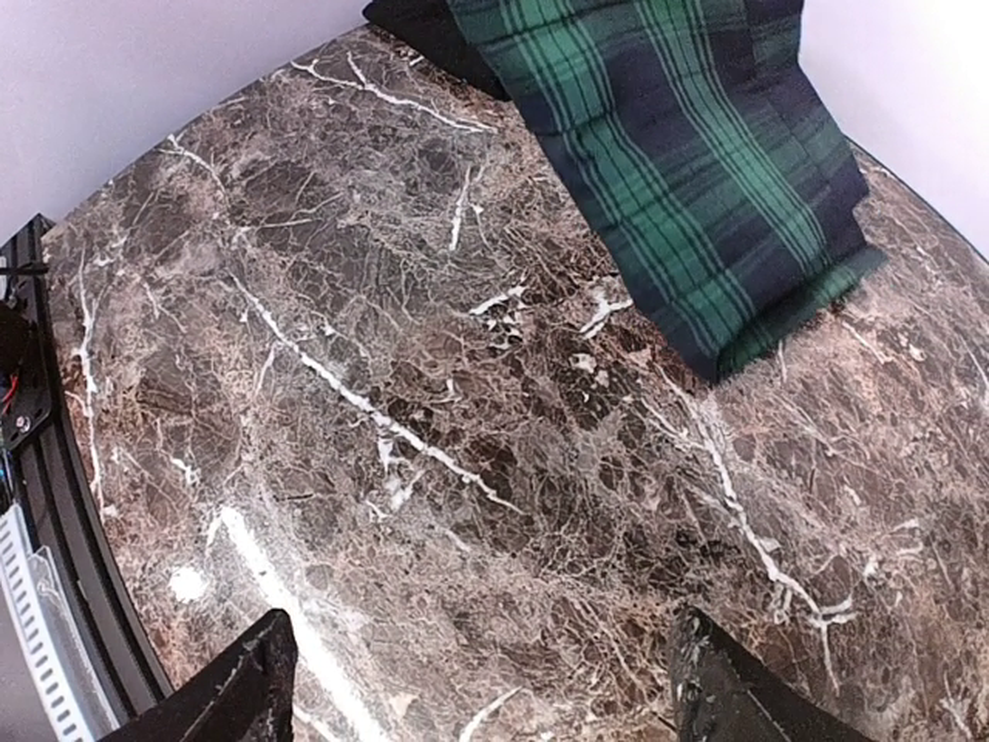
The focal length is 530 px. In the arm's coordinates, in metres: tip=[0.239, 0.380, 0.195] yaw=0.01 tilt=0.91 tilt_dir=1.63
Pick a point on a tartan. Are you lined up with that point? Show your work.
Tartan: at (688, 135)
Where the gripper would land, going straight down: (504, 625)
Gap right in the image ≈ 0.110 m
Gap up in the image ≈ 0.237 m
Image right, in the arm's axes = (cos(yaw), sin(yaw)) = (cos(0.01), sin(0.01)) = (1.000, 0.010)
Image up, in the arm's axes = (-sin(yaw), cos(yaw)) = (-0.010, 1.000)
Move = gap right · image right + gap up · image up = 0.110 · (1.000, 0.010) + 0.237 · (-0.010, 1.000) = (0.108, 0.238) m
Target = tip + move = (0.239, 0.380) + (0.108, 0.238) = (0.347, 0.618) m
Length of the move = √(0.108² + 0.238²) = 0.261 m
Lined up (within 0.02 m)? 0.261 ≥ 0.02, so no
